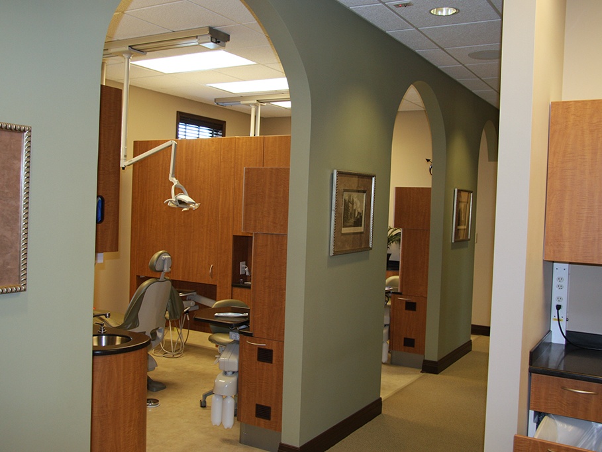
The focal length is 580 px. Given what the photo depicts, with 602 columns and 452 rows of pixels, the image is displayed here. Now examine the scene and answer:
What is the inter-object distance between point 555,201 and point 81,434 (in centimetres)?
226

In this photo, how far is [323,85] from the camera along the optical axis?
3708 mm

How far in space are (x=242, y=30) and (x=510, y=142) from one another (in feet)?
9.18

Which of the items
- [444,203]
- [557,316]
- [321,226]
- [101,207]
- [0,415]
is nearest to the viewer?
[0,415]

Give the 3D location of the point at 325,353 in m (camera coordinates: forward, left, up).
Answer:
(3.89, -0.16, -0.85)

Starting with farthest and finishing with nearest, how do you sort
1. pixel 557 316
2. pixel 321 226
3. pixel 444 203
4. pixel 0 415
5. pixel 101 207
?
pixel 444 203, pixel 321 226, pixel 557 316, pixel 101 207, pixel 0 415

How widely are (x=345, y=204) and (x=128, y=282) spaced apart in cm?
437

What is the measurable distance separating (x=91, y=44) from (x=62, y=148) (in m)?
0.41

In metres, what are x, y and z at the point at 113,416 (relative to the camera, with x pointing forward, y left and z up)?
(2.41, 0.78, -0.79)

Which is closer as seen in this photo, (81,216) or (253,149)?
(81,216)

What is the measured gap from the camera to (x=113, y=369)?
2.41 meters

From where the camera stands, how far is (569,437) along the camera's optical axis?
2.52m

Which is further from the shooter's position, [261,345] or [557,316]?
[261,345]

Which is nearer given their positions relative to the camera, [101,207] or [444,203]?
[101,207]

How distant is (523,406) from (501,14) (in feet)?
8.91

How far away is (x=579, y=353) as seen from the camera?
2.84 m

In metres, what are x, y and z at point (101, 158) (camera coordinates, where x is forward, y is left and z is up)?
(2.58, 0.89, 0.30)

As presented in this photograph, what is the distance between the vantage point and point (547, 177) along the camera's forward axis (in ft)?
8.92

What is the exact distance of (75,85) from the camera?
83.4 inches

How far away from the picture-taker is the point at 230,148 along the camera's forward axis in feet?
22.3

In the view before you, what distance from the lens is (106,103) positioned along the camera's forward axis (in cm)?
257

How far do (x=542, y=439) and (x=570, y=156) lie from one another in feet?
4.04

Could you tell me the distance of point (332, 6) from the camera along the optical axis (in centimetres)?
380
